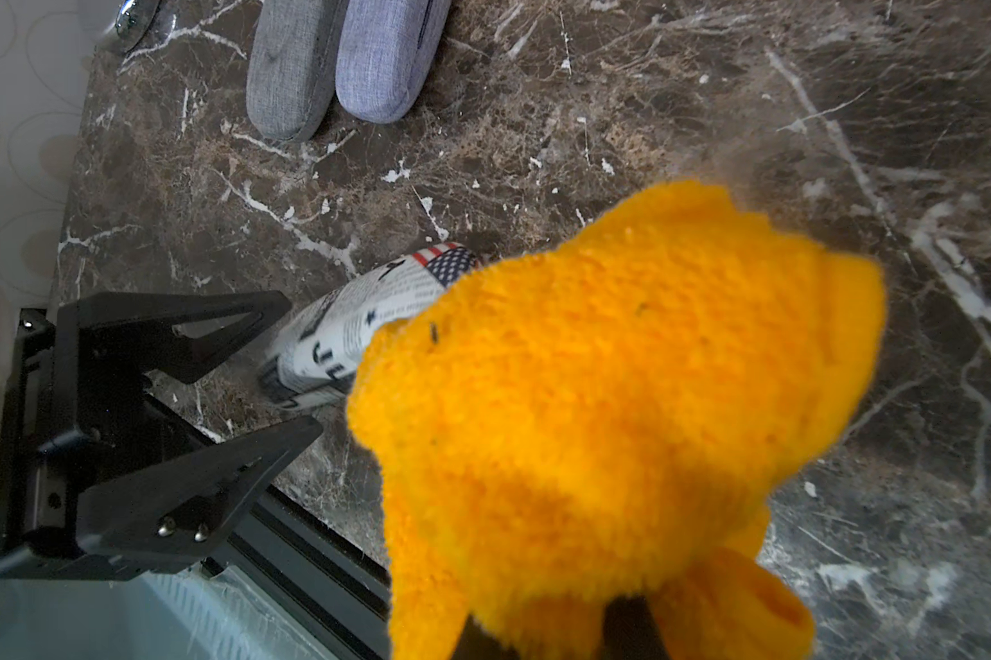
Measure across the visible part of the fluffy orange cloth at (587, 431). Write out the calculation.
Physical size ≈ 8.7 cm
Edges: (352, 431), (839, 431)
Size in the image = 839 - 352 = 487 px
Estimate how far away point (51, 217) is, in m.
0.523
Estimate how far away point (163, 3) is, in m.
0.427
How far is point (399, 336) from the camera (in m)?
0.078
